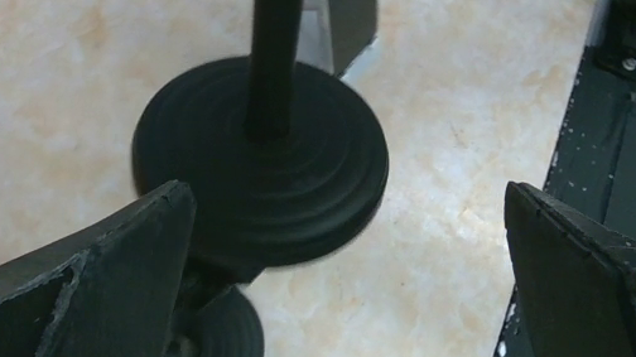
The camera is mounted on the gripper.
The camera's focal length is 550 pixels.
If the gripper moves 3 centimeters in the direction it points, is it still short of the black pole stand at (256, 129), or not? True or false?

True

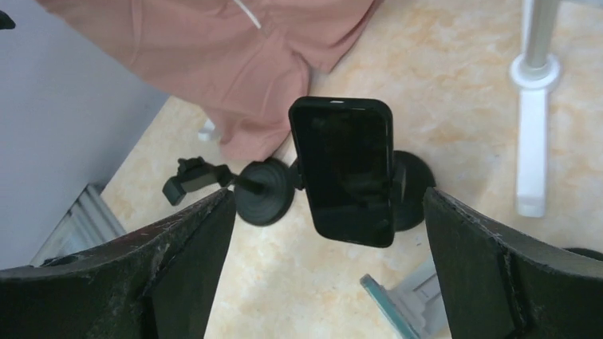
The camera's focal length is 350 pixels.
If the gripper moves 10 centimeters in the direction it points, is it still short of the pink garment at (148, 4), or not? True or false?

True

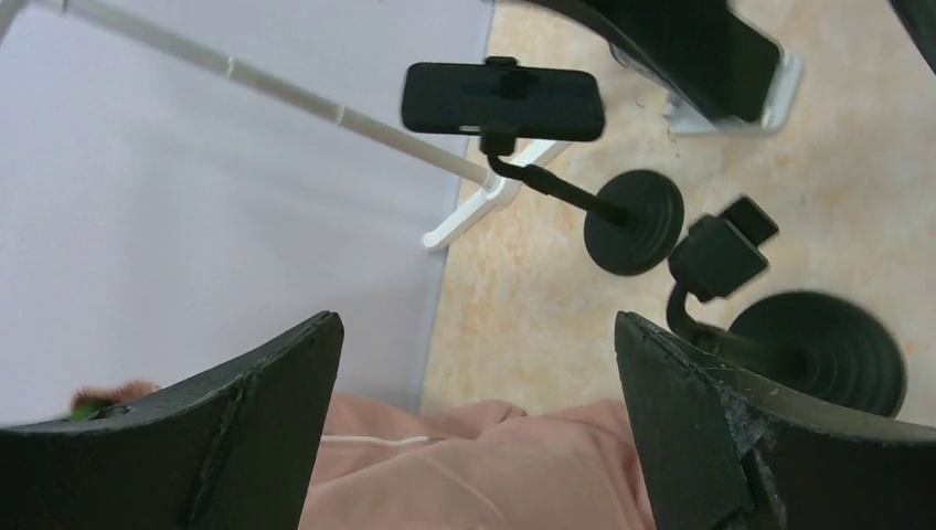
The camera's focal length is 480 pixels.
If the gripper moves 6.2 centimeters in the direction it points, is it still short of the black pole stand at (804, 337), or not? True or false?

True

